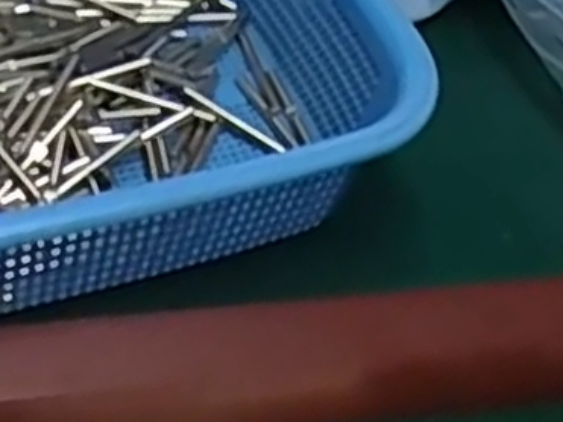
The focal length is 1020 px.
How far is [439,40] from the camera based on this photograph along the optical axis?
49.5 centimetres

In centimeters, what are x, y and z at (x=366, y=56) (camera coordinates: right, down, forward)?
(3.3, -6.0, 39.4)

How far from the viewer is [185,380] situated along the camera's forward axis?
31.0 centimetres

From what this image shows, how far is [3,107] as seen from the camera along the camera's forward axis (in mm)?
389

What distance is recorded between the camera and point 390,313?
33.2cm

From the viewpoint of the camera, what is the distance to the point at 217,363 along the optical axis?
312mm

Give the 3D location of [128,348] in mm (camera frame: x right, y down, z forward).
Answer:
(-45, 40, 301)

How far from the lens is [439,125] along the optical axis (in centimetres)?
48.1

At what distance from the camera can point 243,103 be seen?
17.12 inches

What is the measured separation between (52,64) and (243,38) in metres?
0.09

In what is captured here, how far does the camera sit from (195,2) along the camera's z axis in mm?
457

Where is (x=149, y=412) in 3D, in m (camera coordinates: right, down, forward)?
(-0.041, 0.061, 0.314)

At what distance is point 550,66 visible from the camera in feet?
1.50

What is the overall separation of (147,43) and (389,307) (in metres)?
0.17
